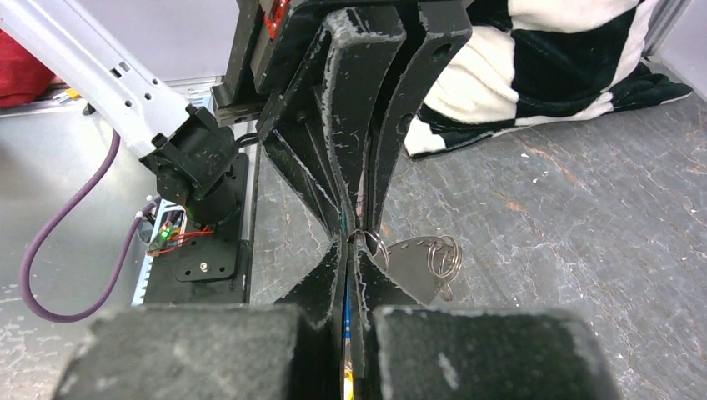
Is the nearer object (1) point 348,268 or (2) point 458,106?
(1) point 348,268

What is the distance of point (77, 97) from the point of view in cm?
63.9

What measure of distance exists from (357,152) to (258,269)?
32.4 cm

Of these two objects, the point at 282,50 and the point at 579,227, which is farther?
the point at 579,227

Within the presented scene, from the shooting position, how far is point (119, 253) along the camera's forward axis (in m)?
0.445

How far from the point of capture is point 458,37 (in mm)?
112

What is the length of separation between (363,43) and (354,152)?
0.155 feet

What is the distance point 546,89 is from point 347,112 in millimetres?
453

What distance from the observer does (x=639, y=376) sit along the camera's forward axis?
1.109ft

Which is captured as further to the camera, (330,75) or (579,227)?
(579,227)

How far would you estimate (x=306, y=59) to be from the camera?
0.111 meters

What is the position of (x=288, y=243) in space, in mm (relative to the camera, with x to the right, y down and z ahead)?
(-78, 52, 443)

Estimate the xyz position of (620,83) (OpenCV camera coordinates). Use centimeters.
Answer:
(40.0, -17.5, 53.1)

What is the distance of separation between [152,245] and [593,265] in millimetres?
515

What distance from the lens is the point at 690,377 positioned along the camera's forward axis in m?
0.336

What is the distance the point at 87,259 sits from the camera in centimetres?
44.1

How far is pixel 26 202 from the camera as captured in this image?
1.635ft

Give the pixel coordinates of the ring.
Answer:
(372,242)
